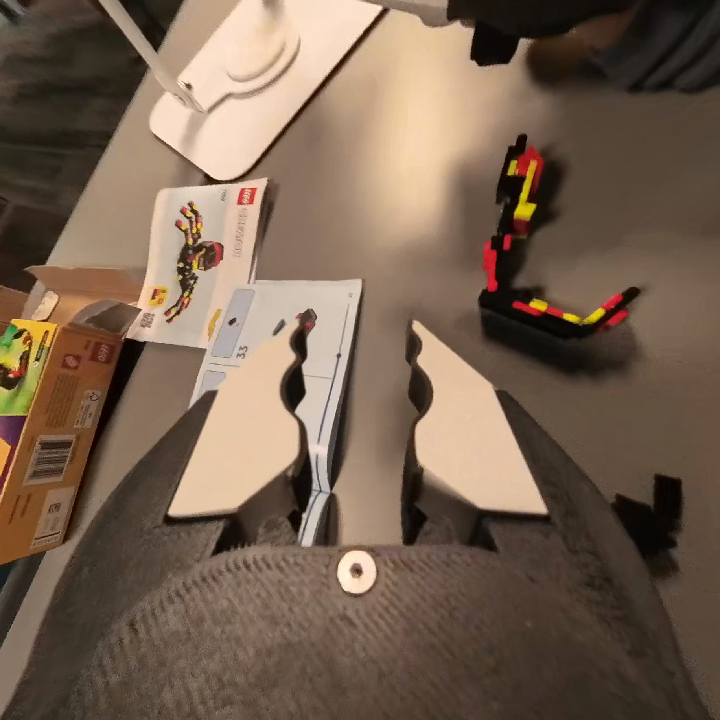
Input: The grey table at (391, 142) vs the red-yellow-black lego assembly at (492, 267), which is nearer the lens?
Output: The red-yellow-black lego assembly.
Input: Taking depth into account, what's the distance between the spot at (450, 2) and the spot at (588, 319)?
Output: ~0.152m.
Input: Can you tell how far the spot at (465, 294) is from the camera?
Output: ~0.188m.
